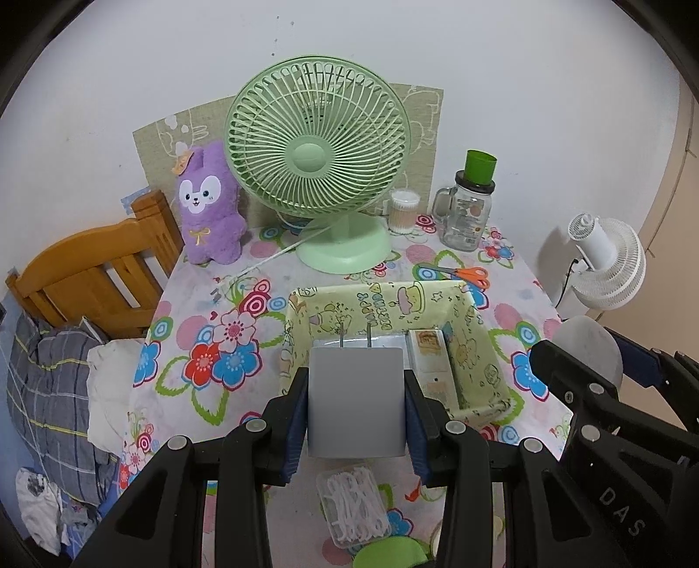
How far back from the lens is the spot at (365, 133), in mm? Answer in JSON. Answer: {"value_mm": 230}
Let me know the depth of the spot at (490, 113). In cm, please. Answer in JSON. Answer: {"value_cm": 38.8}
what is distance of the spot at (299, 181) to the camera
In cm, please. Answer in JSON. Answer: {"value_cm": 27.4}
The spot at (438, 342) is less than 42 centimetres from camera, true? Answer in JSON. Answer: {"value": true}
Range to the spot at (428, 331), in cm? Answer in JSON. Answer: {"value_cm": 32.7}
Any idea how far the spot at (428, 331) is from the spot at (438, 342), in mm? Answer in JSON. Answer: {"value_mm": 20}
